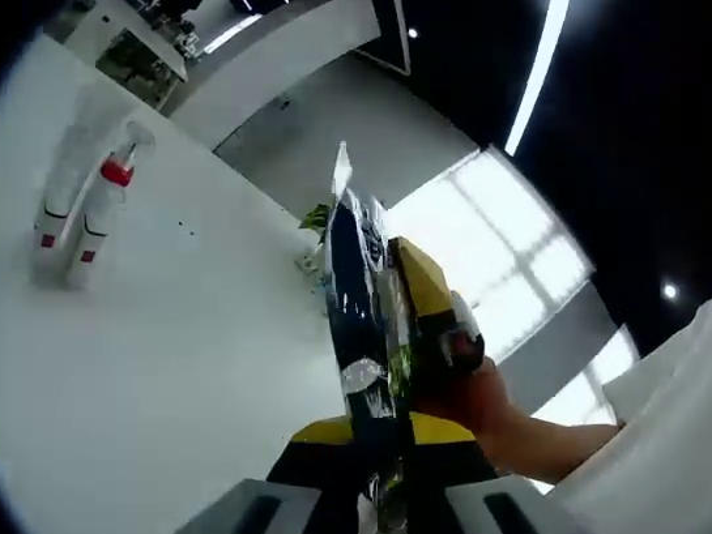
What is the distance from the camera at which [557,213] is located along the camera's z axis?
2195 millimetres

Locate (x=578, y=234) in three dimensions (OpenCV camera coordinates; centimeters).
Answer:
(222.9, -38.9, 212.4)

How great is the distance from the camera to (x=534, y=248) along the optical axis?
218.9 centimetres

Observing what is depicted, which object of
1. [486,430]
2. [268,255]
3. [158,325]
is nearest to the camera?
[486,430]

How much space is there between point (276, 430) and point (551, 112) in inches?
104.63

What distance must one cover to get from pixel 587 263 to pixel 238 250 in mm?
2922

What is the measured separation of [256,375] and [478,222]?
2.420 meters

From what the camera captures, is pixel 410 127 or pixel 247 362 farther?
pixel 410 127

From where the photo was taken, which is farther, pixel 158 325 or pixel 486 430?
pixel 158 325

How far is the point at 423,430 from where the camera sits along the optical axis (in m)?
0.084

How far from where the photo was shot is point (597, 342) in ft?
6.049

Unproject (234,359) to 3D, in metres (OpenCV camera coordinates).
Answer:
(-0.180, 0.131, 0.361)

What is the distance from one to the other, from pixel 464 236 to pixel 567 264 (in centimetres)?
109.9

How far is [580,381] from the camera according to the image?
1809 mm

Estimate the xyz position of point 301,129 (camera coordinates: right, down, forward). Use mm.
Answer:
(-653, -1584, 2870)

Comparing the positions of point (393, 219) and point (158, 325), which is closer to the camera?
point (158, 325)

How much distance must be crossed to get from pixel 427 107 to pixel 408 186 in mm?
1073

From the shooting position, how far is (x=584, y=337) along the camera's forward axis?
1897 mm

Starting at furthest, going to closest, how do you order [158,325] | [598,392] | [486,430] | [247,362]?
[598,392]
[247,362]
[158,325]
[486,430]

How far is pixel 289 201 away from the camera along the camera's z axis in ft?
8.924

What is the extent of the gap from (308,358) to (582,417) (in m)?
2.851

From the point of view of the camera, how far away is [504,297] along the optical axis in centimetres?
216.9

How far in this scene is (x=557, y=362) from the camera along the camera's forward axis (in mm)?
1922
